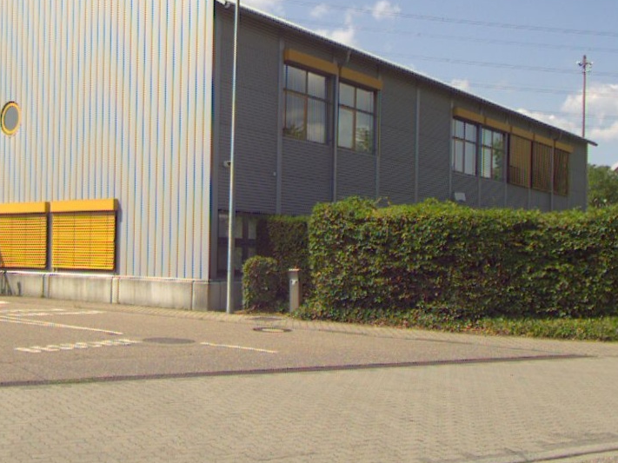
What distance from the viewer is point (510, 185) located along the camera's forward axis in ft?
126

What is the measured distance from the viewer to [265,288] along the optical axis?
20.2 metres

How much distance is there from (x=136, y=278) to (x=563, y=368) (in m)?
12.2

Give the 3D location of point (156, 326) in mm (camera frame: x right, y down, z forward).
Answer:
(-2773, 1659, 15336)

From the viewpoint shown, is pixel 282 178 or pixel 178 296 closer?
pixel 178 296

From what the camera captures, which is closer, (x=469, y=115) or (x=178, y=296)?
(x=178, y=296)

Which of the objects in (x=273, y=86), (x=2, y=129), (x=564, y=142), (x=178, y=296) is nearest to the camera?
(x=178, y=296)

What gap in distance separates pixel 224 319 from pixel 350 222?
336 centimetres

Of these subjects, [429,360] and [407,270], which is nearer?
[429,360]

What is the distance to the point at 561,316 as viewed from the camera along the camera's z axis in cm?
1691

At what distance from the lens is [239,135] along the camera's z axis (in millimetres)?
21761

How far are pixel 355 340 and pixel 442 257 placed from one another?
4590 mm

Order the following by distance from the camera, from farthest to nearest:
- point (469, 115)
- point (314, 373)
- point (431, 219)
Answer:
1. point (469, 115)
2. point (431, 219)
3. point (314, 373)

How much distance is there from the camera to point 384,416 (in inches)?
324

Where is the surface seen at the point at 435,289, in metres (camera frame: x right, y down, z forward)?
(2.46, 1.12, 17.92)

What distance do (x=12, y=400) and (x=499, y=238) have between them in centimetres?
1213

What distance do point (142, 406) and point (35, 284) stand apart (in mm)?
16804

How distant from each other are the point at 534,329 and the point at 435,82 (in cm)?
1649

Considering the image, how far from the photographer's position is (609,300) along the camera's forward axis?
700 inches

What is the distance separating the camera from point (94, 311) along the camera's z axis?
17919mm

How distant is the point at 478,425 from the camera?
815 centimetres

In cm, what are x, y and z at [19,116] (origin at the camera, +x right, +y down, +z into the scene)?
(-846, -326, 2417)

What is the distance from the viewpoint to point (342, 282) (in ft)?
61.0
